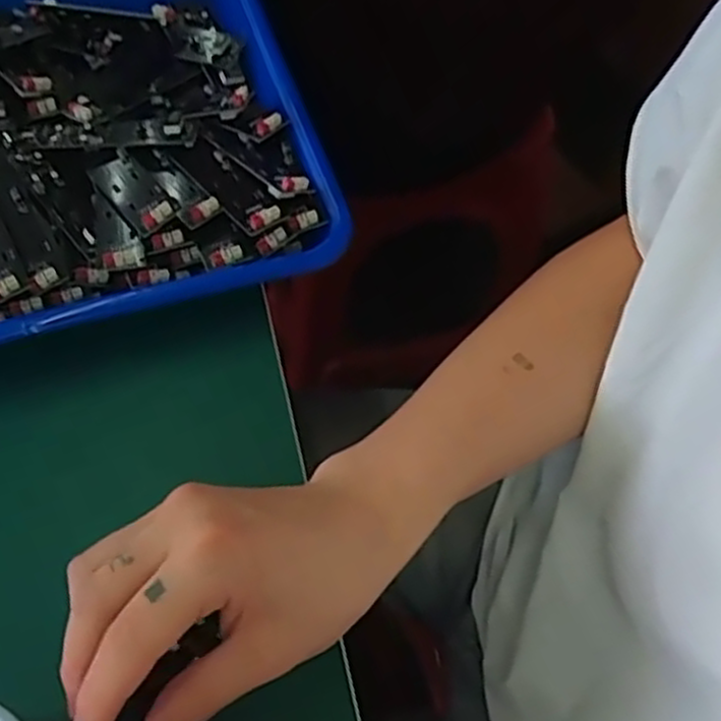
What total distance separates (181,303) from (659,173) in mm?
216

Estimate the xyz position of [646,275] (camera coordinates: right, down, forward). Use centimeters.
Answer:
(11.6, -3.2, 35.2)

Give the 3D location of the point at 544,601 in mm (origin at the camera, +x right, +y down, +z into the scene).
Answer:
(98, 135, 429)

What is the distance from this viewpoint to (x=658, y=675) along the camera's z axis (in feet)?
1.073

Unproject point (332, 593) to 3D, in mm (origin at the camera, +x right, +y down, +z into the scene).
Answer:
(-12, 87, 277)

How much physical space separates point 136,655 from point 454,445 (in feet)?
0.550

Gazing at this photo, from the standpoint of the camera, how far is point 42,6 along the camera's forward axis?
0.463 meters

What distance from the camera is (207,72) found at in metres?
0.464

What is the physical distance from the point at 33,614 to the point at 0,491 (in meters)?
0.075

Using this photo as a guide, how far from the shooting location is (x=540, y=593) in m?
0.435

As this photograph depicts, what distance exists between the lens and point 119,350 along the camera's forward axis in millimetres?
378

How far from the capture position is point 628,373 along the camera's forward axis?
0.376m

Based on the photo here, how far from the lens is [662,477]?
1.143 feet

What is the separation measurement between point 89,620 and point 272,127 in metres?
0.278

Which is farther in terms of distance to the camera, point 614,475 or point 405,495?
point 614,475

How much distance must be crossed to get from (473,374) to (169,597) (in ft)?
0.627

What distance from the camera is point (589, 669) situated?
37.3 cm

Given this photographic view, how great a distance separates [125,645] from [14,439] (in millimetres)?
176

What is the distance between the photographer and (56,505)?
39.8 cm
